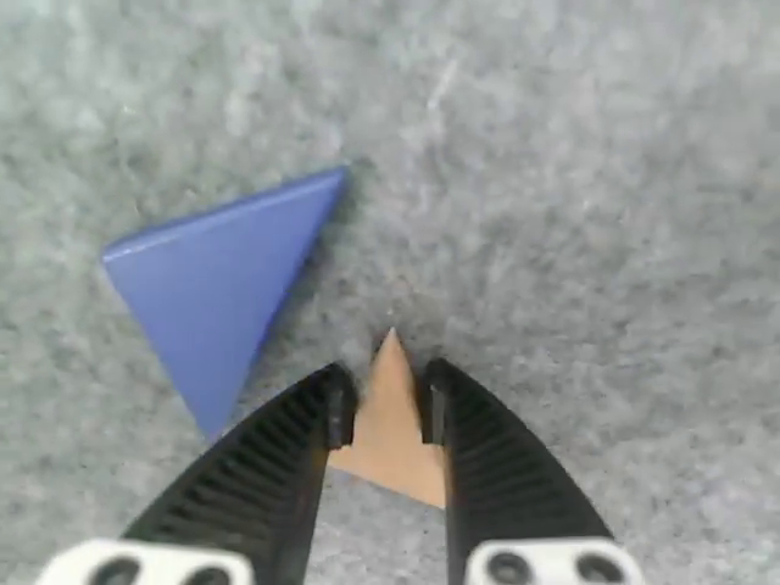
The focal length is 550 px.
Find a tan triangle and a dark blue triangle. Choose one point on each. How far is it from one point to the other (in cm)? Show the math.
Tan triangle: at (390, 425), depth ≈ 12.1 cm
Dark blue triangle: at (219, 285), depth ≈ 10.5 cm
Gap across the image ≈ 4.4 cm
Depth gap = 12.1 − 10.5 = 1.6 cm
Distance = √(gap across the image² + depth gap²) = √(4.4² + 1.6²) = 4.7 cm
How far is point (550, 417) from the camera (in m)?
0.124
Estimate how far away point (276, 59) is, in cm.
9.5
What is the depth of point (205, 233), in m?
0.101
